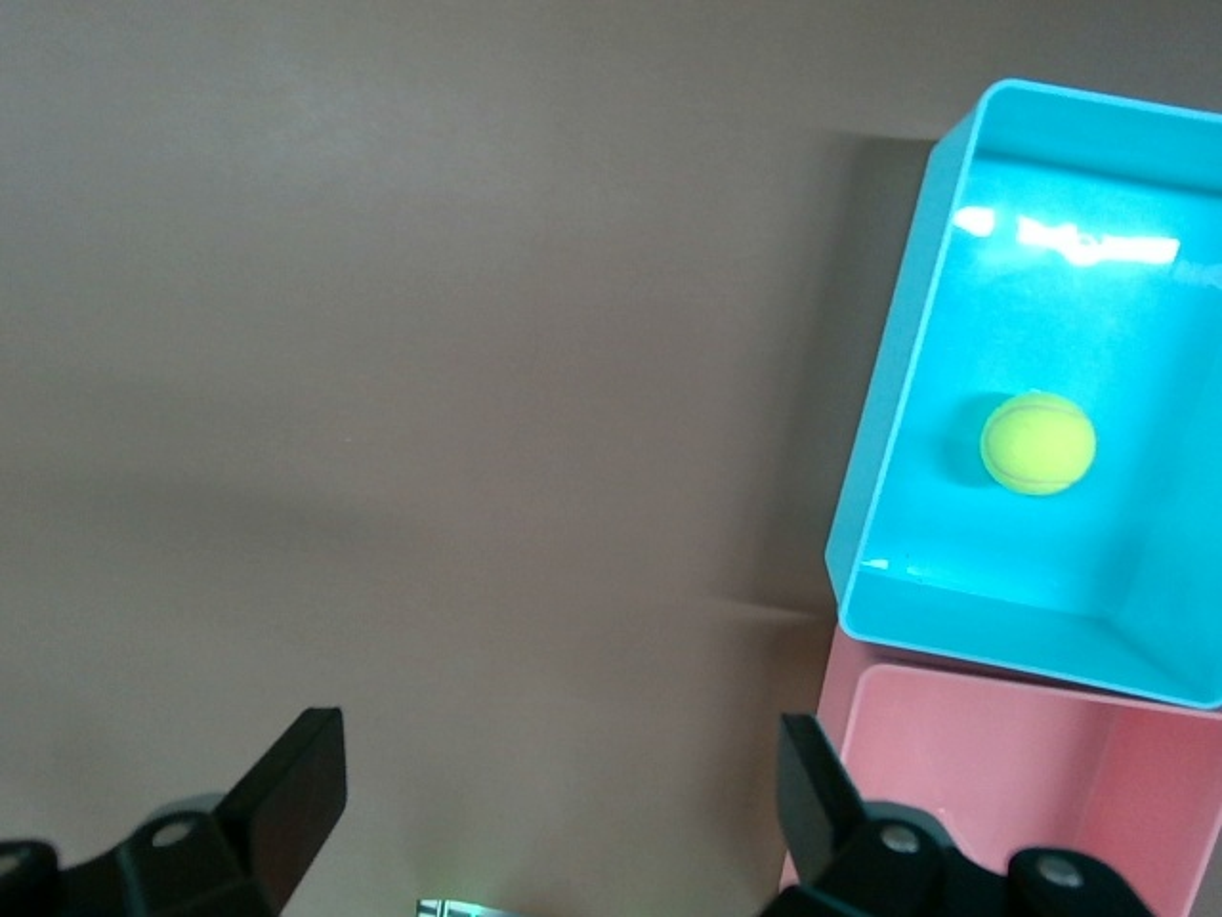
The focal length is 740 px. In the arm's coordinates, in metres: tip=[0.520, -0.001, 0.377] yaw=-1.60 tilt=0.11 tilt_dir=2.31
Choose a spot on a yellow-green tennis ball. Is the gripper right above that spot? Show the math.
Yellow-green tennis ball: at (1037, 440)
Spot straight below the gripper: (638, 442)
Gap right in the image: about 0.251 m
Gap up in the image: about 0.012 m
Image right, in the arm's axes = (cos(yaw), sin(yaw)) = (cos(-1.60), sin(-1.60)) = (-0.029, -1.000)
Image up, in the arm's axes = (-sin(yaw), cos(yaw)) = (1.000, -0.029)
Move = gap right * image right + gap up * image up = 0.251 * (-0.029, -1.000) + 0.012 * (1.000, -0.029) = (0.005, -0.251) m
Goal = tip + move = (0.520, -0.001) + (0.005, -0.251) = (0.525, -0.252) m
Length of the move = sqrt(0.005^2 + (-0.251)^2) = 0.251 m
Lined up (within 0.02 m)? 0.251 >= 0.02, so no
